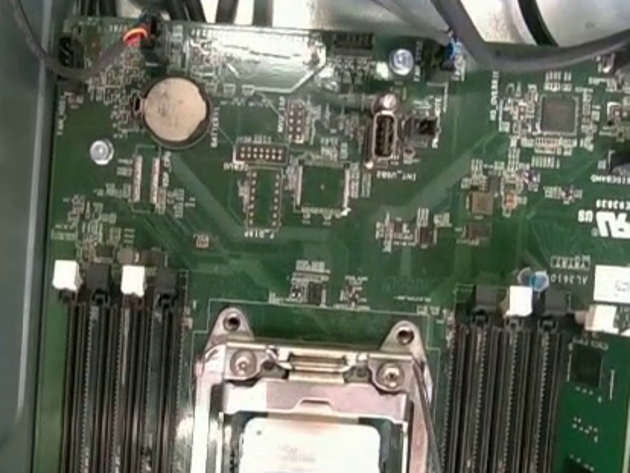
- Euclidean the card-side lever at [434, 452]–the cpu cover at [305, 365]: 5.1cm.
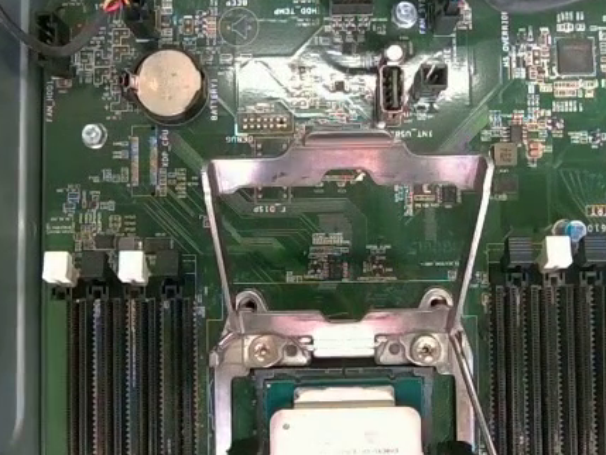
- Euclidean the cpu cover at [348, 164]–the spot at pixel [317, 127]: 1.5cm.
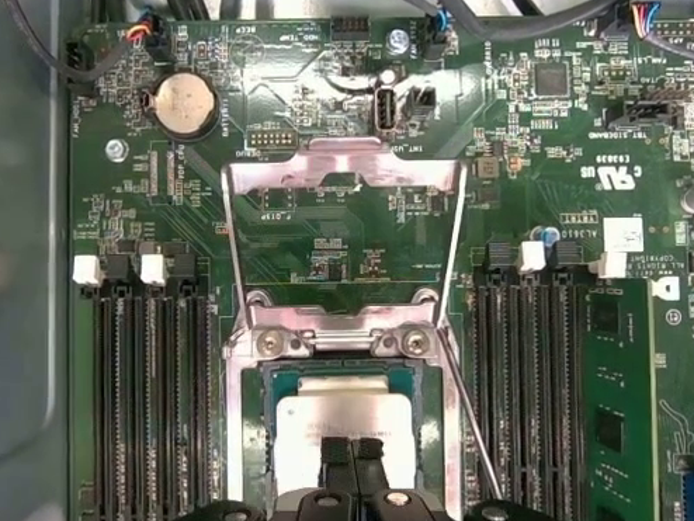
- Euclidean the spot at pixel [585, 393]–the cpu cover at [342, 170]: 10.5cm.
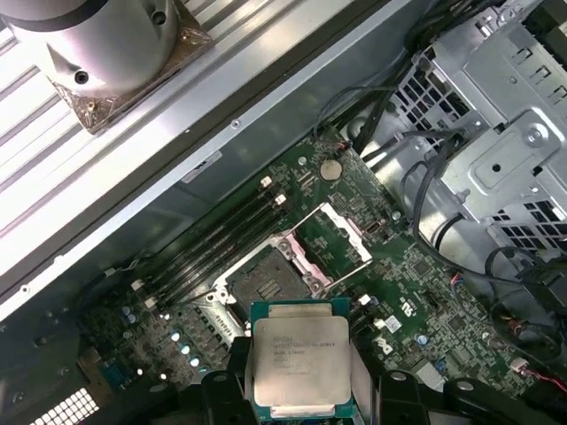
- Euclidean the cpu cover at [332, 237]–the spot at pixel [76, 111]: 28.5cm.
